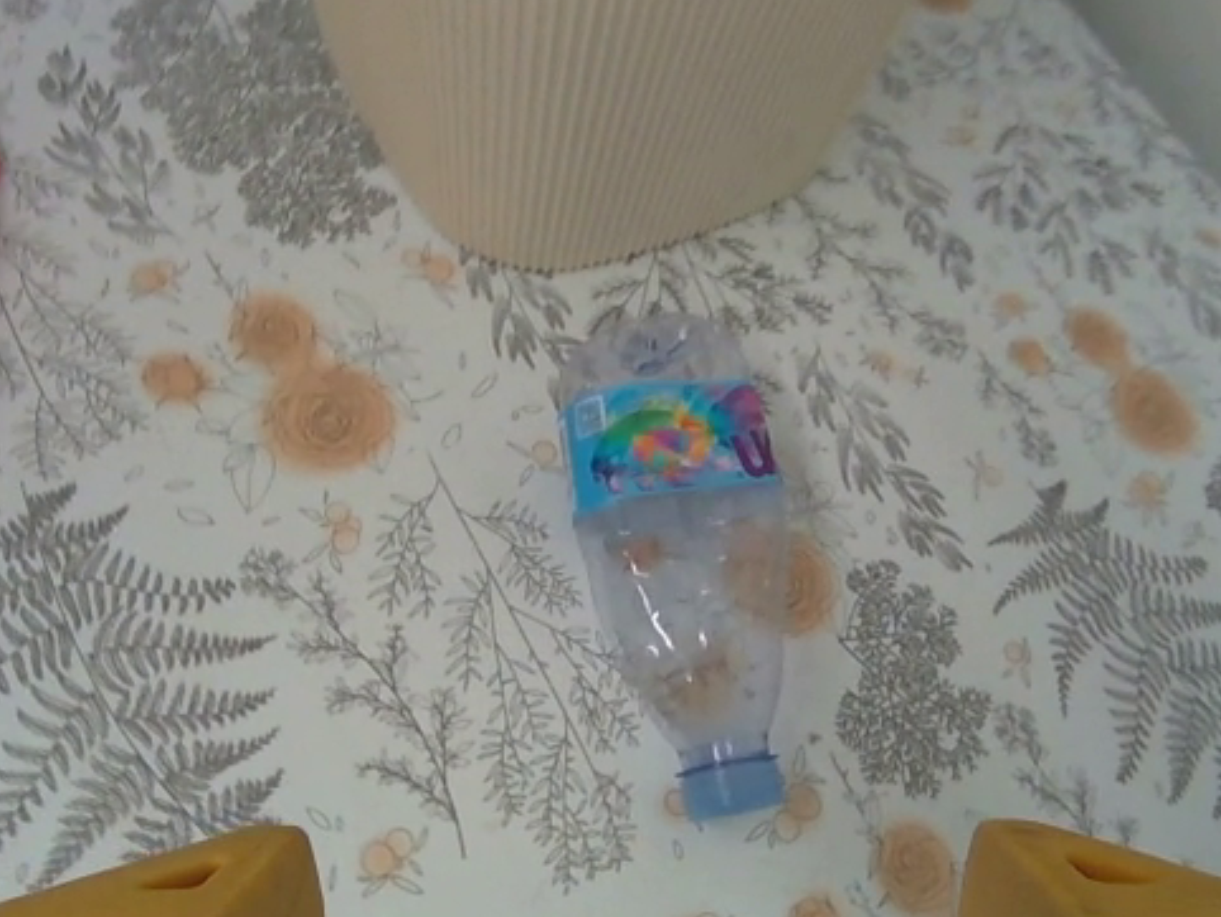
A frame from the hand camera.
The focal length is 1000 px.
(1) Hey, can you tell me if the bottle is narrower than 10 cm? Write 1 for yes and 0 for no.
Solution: 1
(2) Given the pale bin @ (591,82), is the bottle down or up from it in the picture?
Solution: down
